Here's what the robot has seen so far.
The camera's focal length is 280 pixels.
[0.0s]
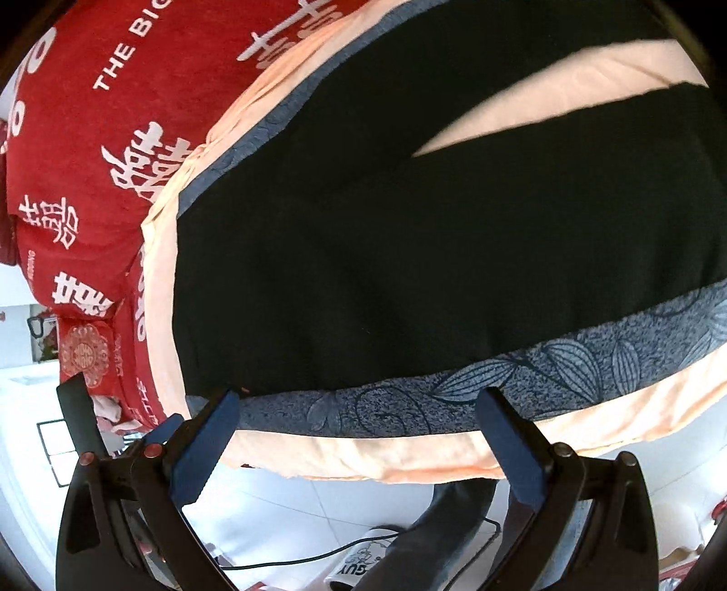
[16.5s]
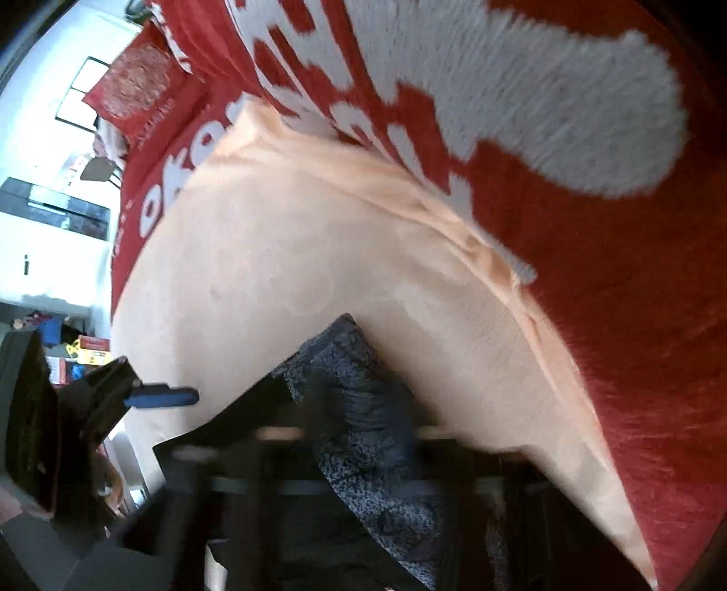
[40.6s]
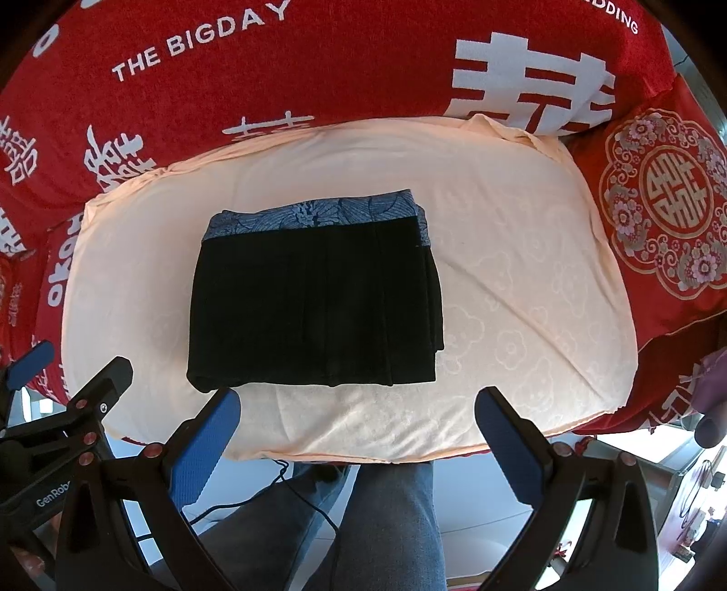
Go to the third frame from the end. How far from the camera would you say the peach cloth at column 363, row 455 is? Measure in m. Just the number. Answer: 0.224
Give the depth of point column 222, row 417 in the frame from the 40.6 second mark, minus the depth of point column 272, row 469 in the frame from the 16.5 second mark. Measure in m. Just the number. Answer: 0.028
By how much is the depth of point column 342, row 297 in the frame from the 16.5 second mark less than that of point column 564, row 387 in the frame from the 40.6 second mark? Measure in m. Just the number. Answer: 0.159
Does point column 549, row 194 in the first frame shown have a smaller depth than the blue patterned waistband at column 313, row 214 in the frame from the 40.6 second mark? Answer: yes
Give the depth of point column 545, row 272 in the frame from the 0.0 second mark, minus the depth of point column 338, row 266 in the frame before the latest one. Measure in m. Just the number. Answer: -0.030
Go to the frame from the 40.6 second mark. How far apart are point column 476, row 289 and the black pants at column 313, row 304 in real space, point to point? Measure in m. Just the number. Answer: 0.192
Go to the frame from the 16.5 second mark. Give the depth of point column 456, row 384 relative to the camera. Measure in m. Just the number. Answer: 0.107
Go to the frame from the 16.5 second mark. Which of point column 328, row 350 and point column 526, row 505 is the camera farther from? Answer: point column 328, row 350
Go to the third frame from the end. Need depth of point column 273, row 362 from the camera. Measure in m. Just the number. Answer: 0.218
